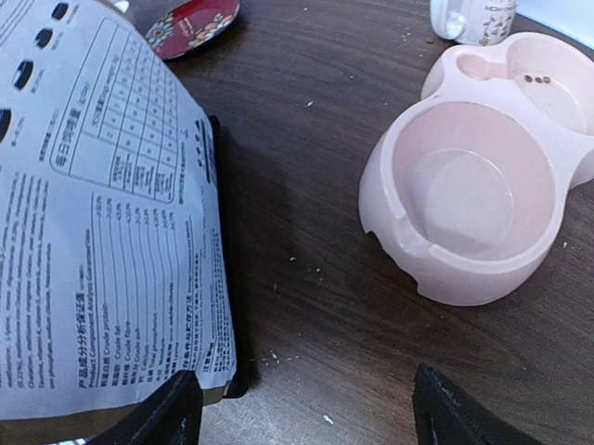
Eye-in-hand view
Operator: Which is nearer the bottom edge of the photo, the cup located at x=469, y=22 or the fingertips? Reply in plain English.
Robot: The fingertips are closer to the bottom edge than the cup located at x=469, y=22.
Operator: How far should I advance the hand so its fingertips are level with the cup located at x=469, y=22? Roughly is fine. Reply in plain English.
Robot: It's 247mm.
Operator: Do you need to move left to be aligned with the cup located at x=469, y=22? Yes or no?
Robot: no
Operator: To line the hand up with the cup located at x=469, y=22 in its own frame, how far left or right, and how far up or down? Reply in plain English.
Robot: Shift 170mm right and 174mm up.
